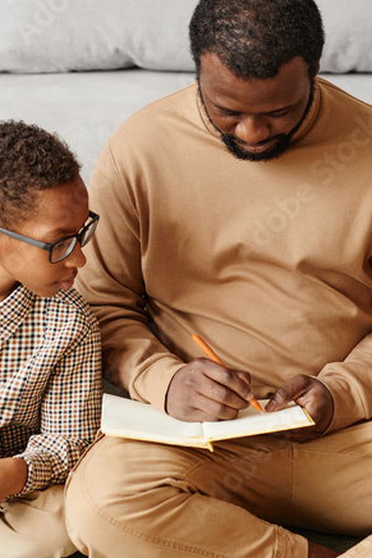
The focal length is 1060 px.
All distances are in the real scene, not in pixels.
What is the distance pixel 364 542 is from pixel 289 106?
58 cm

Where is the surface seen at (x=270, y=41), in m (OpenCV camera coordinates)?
(0.11, -0.31, 1.35)

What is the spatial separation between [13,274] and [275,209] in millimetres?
390

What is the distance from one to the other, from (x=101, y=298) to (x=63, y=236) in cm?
24

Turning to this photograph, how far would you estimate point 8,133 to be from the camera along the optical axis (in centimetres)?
140

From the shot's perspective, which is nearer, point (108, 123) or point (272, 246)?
point (272, 246)

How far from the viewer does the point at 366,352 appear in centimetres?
155

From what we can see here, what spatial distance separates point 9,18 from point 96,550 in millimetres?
1151

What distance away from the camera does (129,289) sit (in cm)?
162

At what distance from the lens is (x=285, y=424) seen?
132 centimetres

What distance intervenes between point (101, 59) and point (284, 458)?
0.97m

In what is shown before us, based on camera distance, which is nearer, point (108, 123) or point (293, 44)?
point (293, 44)

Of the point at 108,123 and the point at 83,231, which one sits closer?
the point at 83,231

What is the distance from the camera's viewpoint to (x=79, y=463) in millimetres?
1482

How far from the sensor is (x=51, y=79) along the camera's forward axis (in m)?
2.09

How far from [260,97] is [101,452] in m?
0.52

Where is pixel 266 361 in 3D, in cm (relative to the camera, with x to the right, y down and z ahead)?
(12, 12, 156)

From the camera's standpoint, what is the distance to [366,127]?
1.54 m

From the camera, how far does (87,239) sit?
4.65ft

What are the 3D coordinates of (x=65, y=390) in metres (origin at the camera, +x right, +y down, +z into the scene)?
(-0.17, 0.16, 1.51)

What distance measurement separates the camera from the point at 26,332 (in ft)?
4.88
